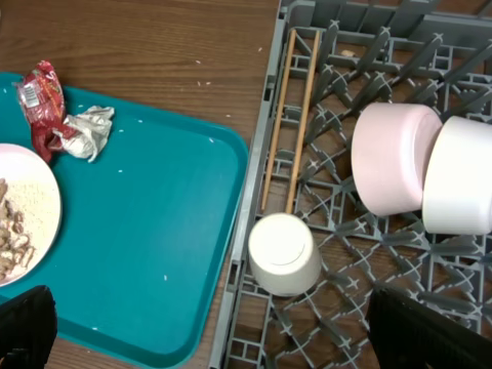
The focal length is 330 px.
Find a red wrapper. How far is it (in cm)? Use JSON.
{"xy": [38, 90], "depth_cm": 44.4}
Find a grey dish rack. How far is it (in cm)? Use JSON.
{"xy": [448, 265], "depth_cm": 36.3}
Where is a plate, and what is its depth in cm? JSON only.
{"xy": [2, 160], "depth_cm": 44.2}
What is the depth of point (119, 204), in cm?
43.1
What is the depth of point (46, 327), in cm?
9.0
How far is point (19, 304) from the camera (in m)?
0.078
